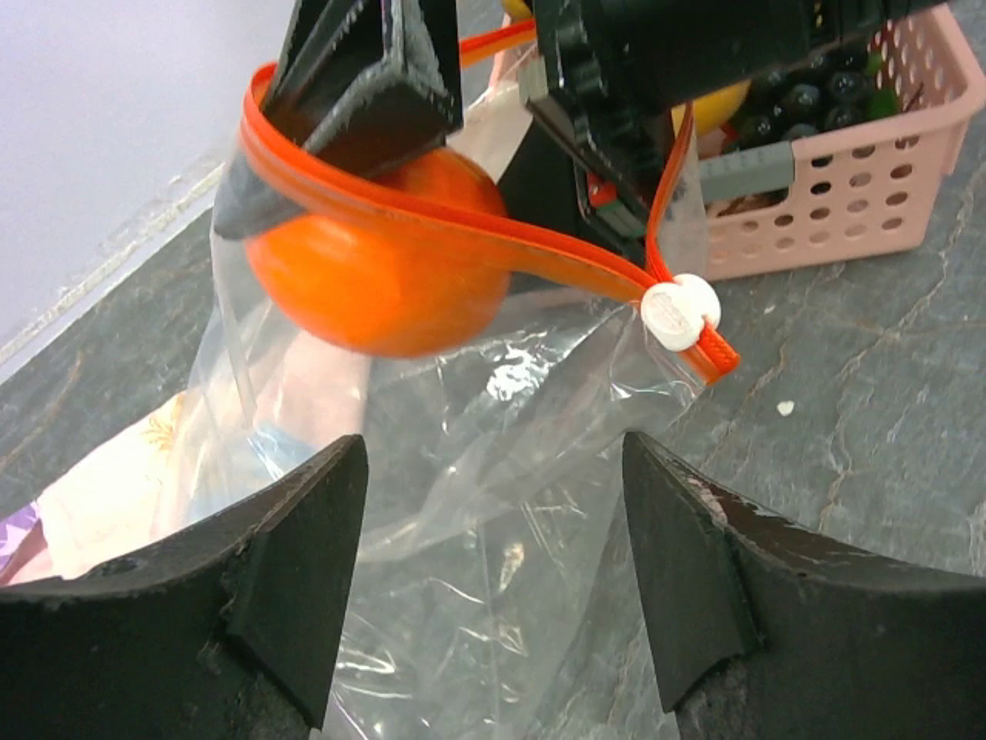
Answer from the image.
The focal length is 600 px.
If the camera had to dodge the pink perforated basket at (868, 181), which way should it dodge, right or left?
Left.
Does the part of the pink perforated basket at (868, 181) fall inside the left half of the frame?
No.
